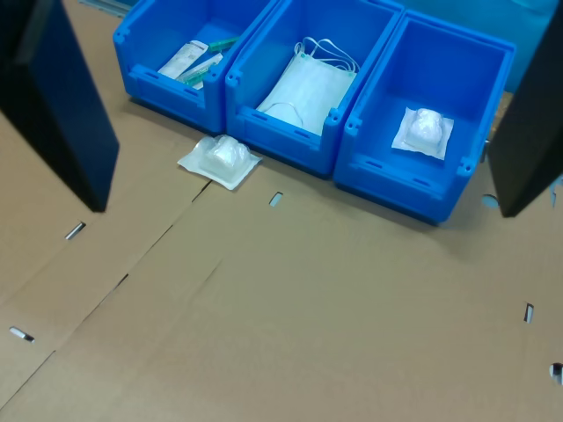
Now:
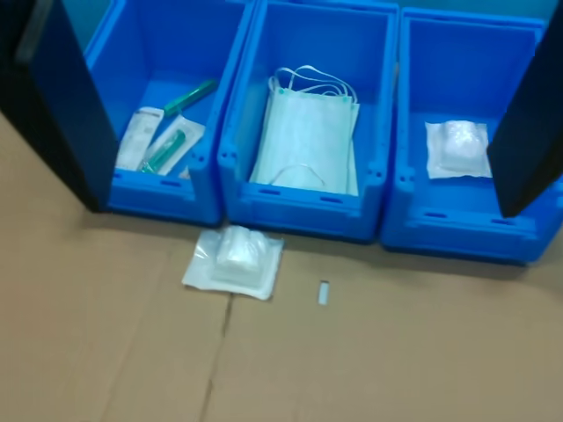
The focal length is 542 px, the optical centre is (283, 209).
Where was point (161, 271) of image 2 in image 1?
[166, 153]
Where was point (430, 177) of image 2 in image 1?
[392, 146]
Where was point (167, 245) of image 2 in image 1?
[177, 139]
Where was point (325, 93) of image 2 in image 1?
[337, 66]
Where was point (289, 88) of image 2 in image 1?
[311, 55]
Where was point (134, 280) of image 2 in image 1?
[145, 153]
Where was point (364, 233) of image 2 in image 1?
[322, 168]
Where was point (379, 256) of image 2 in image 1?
[329, 189]
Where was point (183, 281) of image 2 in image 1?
[178, 162]
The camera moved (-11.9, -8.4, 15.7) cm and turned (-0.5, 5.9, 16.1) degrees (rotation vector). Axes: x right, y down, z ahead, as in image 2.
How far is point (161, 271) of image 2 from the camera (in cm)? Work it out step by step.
Match in image 1: (166, 153)
Lens distortion: small
With the camera's turn undone = (166, 153) rotated by (0.5, -5.9, -16.1) degrees = (95, 190)
Parallax in y = 190 - 271 = -81 px
Pixels from centre = 190 - 209 = -19 px
Depth = (focal length * move down - pixels from centre * move ahead) / parallax = (542 * (-8.4) - (-19) * 15.7) / (-81) = (-4552.8 - (-298.3)) / (-81) = -4254.5 / (-81) = 52.5 cm
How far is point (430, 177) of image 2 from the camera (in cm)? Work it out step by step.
Match in image 1: (392, 146)
Lens distortion: small
With the camera's turn undone = (392, 146) rotated by (0.5, -5.9, -16.1) degrees = (314, 122)
Parallax in x = 314 - 430 = -116 px
Pixels from centre = 314 - 283 = 31 px
Depth = (focal length * move right - pixels from centre * move ahead) / parallax = (542 * (-11.9) - 31 * 15.7) / (-116) = (-6449.8 - 486.7) / (-116) = -6936.5 / (-116) = 59.8 cm
